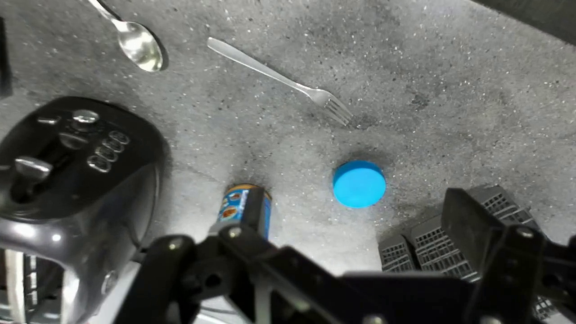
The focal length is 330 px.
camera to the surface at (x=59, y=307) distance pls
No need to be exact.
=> 37 cm
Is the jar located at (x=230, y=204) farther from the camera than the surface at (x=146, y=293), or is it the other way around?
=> the jar located at (x=230, y=204)
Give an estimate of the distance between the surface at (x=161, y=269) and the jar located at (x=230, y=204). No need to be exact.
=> 35 cm
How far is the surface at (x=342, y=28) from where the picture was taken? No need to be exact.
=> 35 cm
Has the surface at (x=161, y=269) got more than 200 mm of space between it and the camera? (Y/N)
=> N
